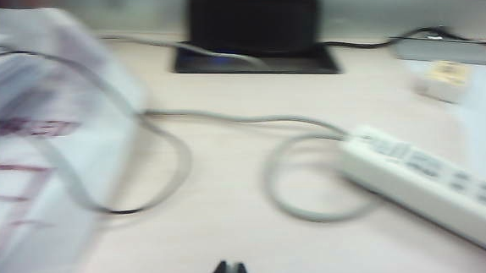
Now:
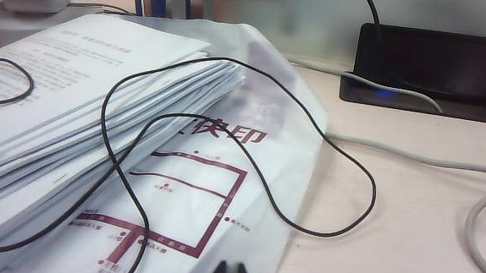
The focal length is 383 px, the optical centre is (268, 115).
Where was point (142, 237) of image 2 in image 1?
out of view
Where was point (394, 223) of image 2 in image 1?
[207, 183]
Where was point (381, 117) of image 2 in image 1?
[209, 84]
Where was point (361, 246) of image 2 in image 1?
[173, 212]
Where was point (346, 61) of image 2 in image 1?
[181, 30]
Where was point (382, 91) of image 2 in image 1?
[212, 57]
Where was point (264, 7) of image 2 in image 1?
out of view
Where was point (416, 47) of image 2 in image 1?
[241, 11]
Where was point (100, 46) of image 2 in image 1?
out of view
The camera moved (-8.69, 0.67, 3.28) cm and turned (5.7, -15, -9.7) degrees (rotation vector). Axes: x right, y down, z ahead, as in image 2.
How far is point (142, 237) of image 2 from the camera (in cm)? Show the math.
In image 1: out of view, so can't triangulate
Depth ≈ 27.1 cm
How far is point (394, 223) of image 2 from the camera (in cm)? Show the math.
In image 1: (207, 183)
Lens distortion: small
With the camera's turn undone = (207, 183) rotated by (-5.7, 15, 9.7) degrees = (293, 219)
Parallax in x = 293 - 394 = -101 px
Pixels from centre = 293 - 268 = 25 px
Depth = (focal length · move right - pixels from centre · move ahead) / parallax = (383 · (-8.69) - 25 · 3.28) / (-101) = (-3328.27 - 82) / (-101) = -3410.27 / (-101) = 33.8 cm
